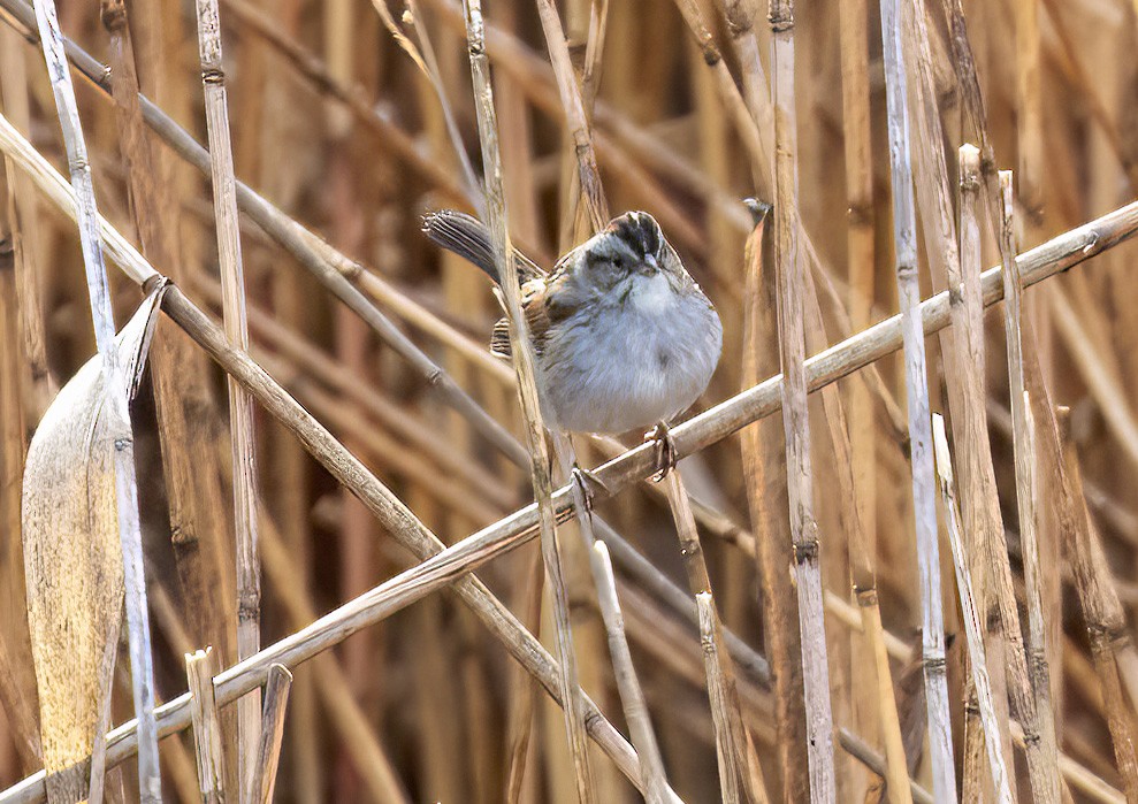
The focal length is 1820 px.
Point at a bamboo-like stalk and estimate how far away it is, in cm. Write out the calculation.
Position in the image: (861, 391)
Edges: (849, 0), (890, 788)
Size in the image = √((890 - 849)² + (788 - 0)²) = 789 px
Physical size ≈ 27.0 cm
Depth = focal length · physical size / size in the image = 1820 · 27.0 / 789 = 62.3 cm
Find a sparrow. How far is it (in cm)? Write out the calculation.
Position in the image: (604, 324)
Edges: (434, 212), (703, 389)
Size in the image = √((703 - 434)² + (389 - 212)²) = 322 px
Physical size ≈ 11.6 cm
Depth = focal length · physical size / size in the image = 1820 · 11.6 / 322 = 65.6 cm
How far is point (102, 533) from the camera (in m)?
0.510
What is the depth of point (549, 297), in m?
0.684
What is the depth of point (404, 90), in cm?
78.2
